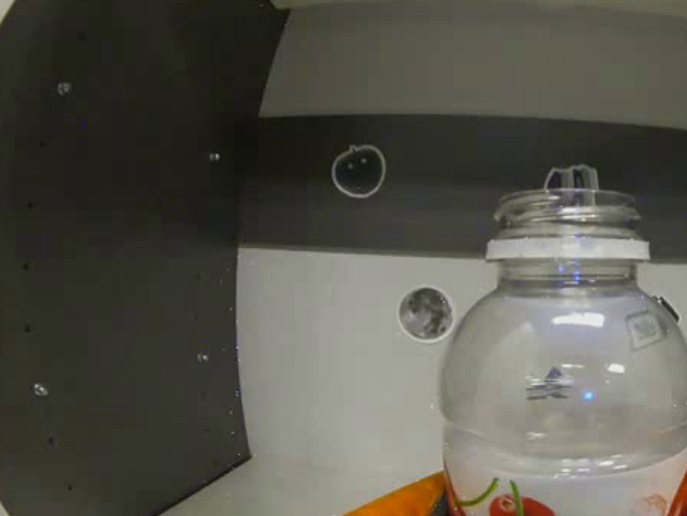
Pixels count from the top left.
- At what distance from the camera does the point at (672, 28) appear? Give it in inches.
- 10.8 inches
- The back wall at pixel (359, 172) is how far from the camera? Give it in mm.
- 357 millimeters
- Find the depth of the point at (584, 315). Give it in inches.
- 3.7 inches
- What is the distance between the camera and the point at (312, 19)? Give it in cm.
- 37.6 centimeters
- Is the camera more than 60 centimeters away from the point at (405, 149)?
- no
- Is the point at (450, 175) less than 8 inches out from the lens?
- no
